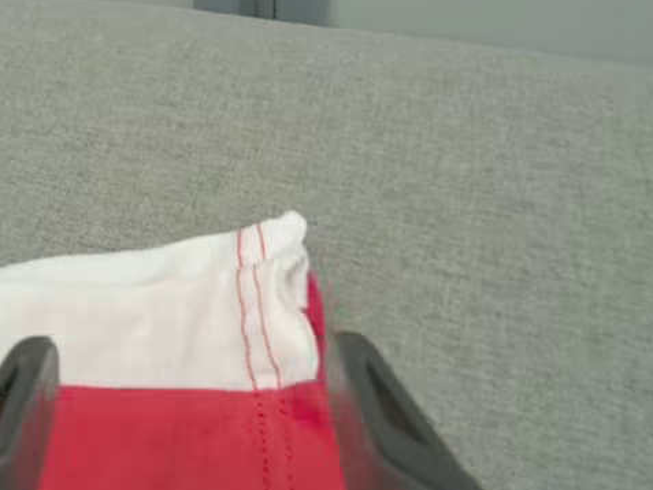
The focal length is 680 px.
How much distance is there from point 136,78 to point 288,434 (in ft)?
0.44

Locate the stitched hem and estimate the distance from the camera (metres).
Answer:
[273,304], 0.163 metres

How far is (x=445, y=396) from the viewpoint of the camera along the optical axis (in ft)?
0.53

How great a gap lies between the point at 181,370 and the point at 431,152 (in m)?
0.10

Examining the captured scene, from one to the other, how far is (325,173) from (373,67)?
0.164 ft

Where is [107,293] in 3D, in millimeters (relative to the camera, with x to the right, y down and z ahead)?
(-53, 12, 160)

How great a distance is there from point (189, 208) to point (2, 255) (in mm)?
53

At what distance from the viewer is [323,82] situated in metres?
0.22

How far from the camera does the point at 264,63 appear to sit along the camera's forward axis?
0.23 m

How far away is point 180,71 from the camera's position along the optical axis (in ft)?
0.73

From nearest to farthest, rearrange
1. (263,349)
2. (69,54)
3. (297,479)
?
(297,479) → (263,349) → (69,54)

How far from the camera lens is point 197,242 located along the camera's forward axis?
0.17 m

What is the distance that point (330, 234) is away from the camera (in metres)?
0.19

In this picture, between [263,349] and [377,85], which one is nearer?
[263,349]

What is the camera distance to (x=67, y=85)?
8.45 inches

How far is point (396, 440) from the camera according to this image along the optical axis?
0.09m

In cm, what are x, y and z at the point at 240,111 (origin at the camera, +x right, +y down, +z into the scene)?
(-2.7, -4.1, 21.3)
